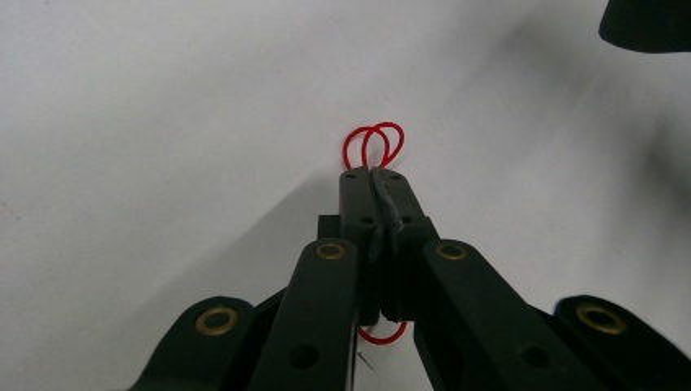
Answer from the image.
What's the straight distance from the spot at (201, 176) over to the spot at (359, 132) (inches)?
2.1 in.
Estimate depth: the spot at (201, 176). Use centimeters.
9.8 cm.
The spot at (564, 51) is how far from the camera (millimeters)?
184 mm.
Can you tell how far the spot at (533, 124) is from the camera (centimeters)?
15.6 cm.
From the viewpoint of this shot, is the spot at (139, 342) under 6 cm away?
Nope.
